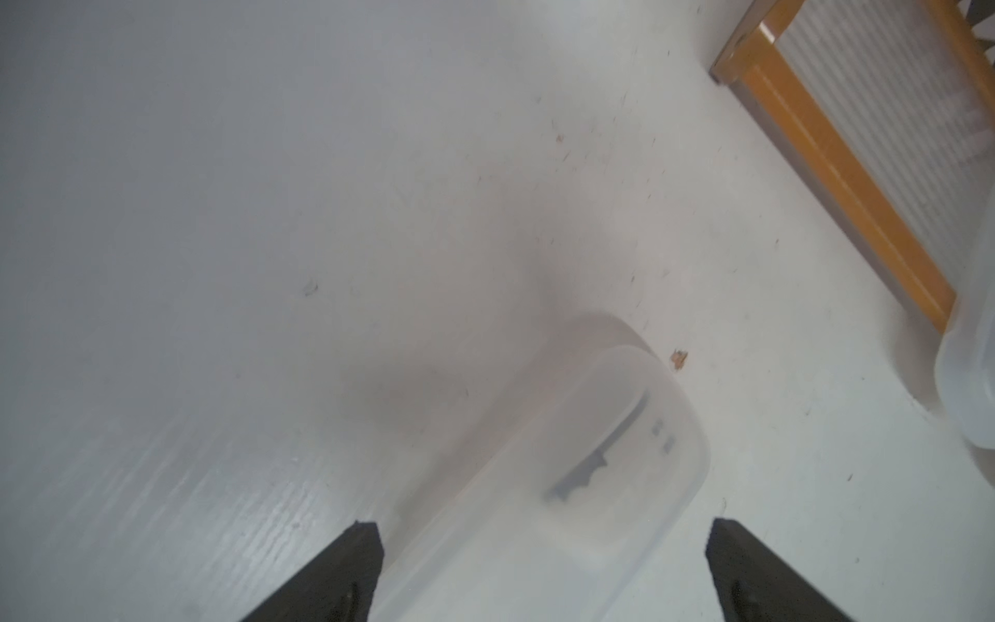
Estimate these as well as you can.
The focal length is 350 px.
Question: With 2 centimetres more along my pointing direction, would I still be short of the case near (566, 484)?
a: Yes b: No
Answer: a

Question: Looking at the image, does the case near (566, 484) sit to the right of the end effector?
a: No b: Yes
Answer: b

